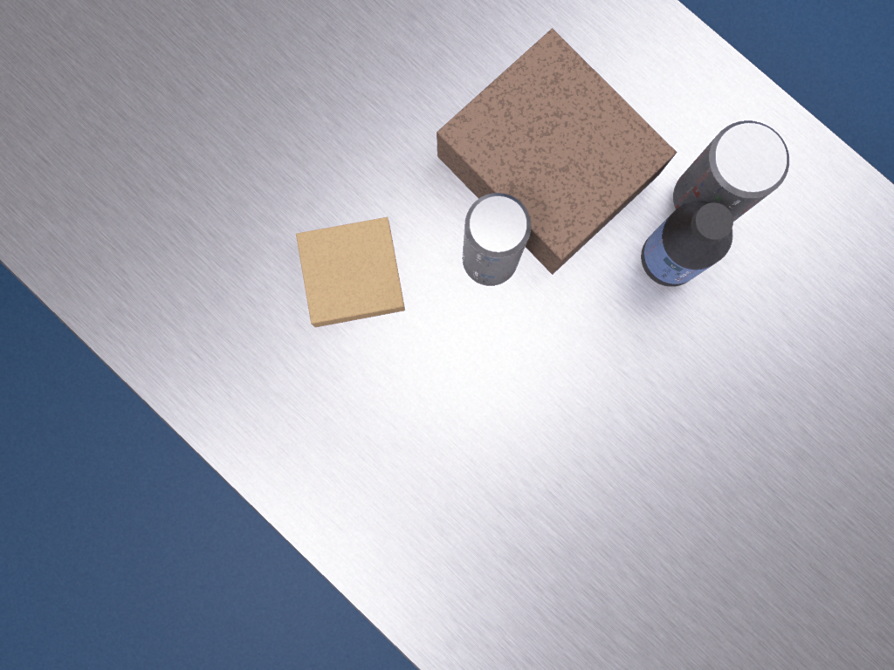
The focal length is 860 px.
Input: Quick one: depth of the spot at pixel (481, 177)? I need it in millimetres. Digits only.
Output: 753
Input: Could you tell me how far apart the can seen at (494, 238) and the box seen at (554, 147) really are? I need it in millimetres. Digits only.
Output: 132
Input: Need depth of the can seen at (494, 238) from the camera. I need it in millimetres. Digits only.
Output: 677
